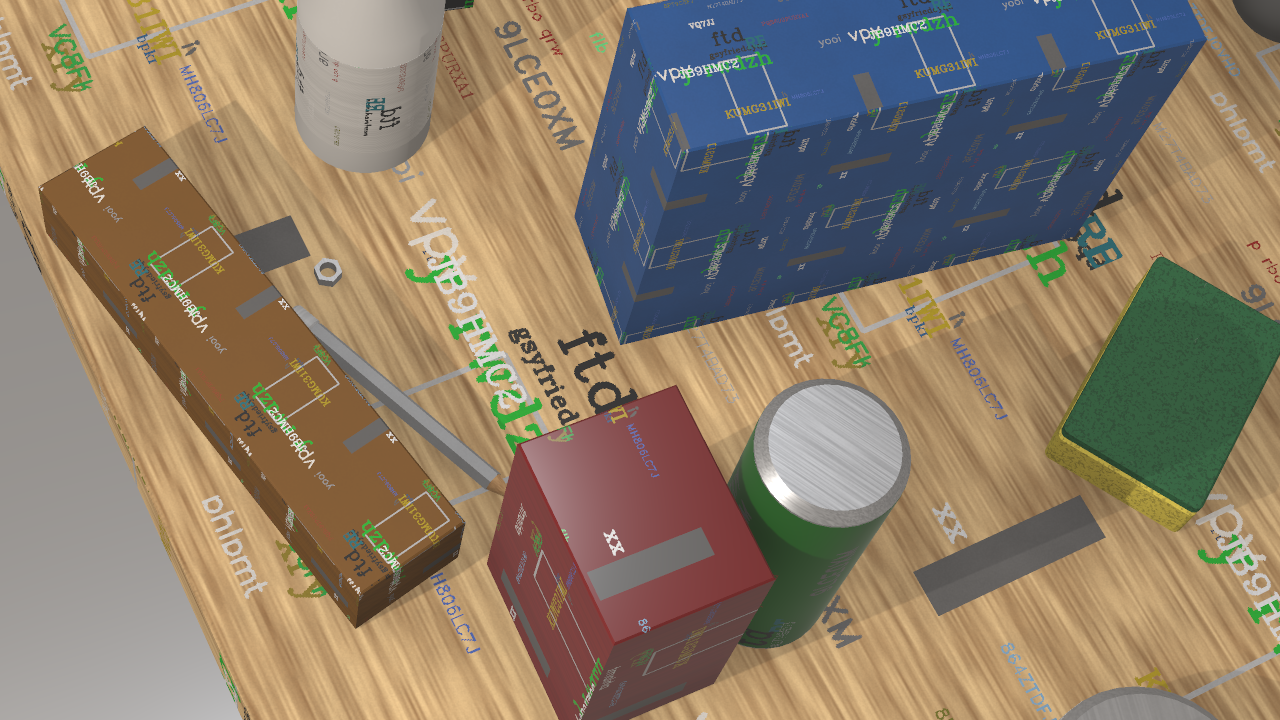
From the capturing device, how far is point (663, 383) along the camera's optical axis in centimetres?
88.9

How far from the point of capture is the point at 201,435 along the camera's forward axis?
851 millimetres

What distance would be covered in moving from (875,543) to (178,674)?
2.389ft

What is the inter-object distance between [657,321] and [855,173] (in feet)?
0.359

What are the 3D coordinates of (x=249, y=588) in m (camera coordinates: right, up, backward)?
(-0.143, -0.084, -0.828)

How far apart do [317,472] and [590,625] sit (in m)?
0.133

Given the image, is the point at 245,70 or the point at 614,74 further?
the point at 245,70

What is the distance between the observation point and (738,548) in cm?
73.9

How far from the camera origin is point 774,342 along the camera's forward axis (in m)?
0.905

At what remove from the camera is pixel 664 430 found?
29.64 inches

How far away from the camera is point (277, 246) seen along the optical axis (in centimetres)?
89.0

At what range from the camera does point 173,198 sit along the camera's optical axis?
0.850 meters

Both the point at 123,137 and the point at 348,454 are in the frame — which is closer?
the point at 348,454

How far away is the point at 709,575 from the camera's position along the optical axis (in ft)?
2.405

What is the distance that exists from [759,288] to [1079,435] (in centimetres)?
13.7

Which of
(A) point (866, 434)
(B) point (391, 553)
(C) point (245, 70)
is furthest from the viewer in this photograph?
(C) point (245, 70)

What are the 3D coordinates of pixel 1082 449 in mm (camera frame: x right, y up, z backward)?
(173, -35, -881)
